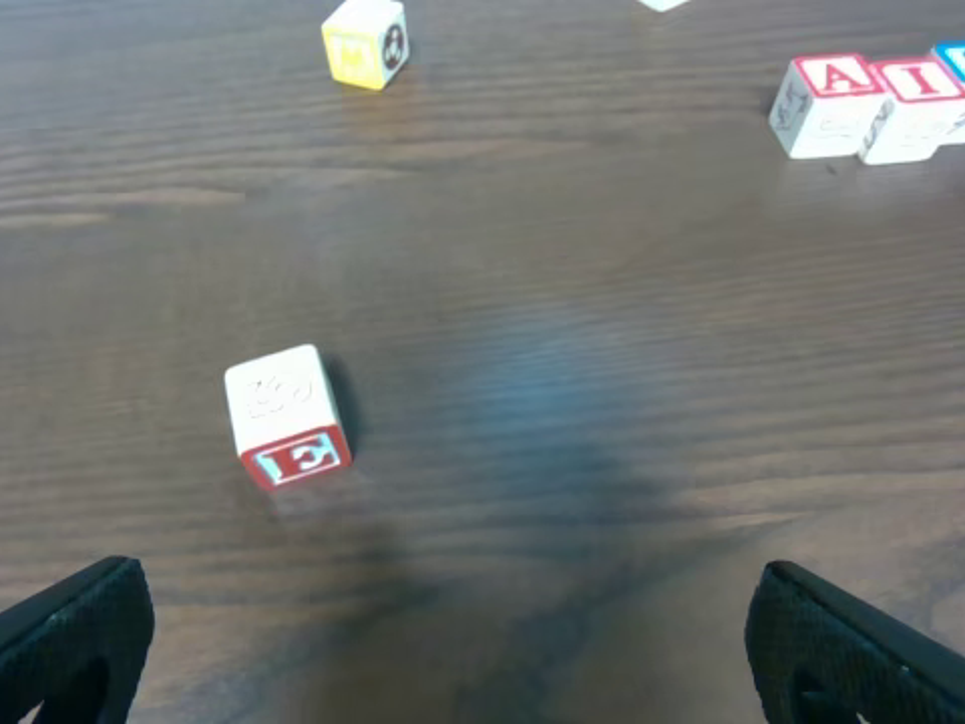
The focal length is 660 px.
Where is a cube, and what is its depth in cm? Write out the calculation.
Location: (372, 43)
Edges: (326, 45), (409, 45)
Apparent size = 409 - 326 = 83 px
True size ≈ 4.1 cm
Depth = focal length * true size / apparent size = 660 * 4.1 / 83 = 32.6 cm
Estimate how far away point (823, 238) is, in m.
0.26
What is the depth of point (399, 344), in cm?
24.0
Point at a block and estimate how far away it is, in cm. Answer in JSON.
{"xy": [288, 431], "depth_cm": 18.7}
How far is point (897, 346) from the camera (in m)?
0.23
